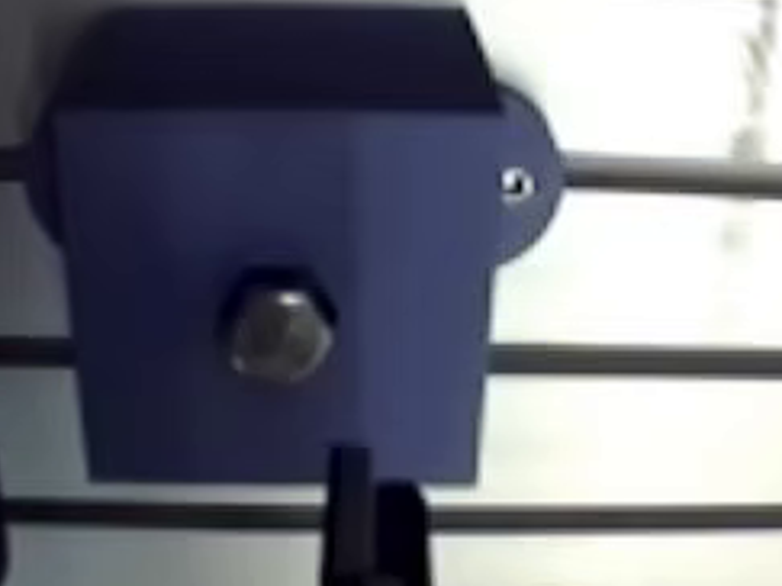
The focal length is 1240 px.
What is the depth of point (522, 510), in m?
0.331
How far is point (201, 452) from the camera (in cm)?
22.7
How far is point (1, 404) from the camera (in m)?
0.306
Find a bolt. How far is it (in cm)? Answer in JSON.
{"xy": [275, 313], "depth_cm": 20.5}
